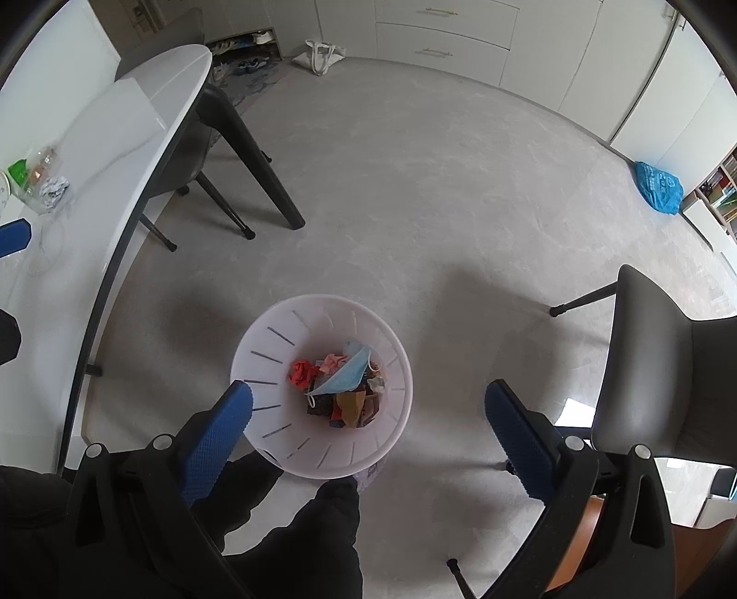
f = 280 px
Q1. How far would I have to move to get from the spot at pixel (x=329, y=420) to the spot at pixel (x=363, y=187) in a straight line, in centimetres?
A1. 88.1

Q2. Find the depth of the spot at pixel (x=329, y=420). Report lengths in centimetres.
A2. 55.7

Q3. How much distance lies between the spot at pixel (x=475, y=400) and the spot at pixel (x=176, y=268), point to point, in centimetres?
A3. 127.5

Q4. distance from camera to the spot at pixel (x=363, y=187), in centimetres?
A4. 107.4

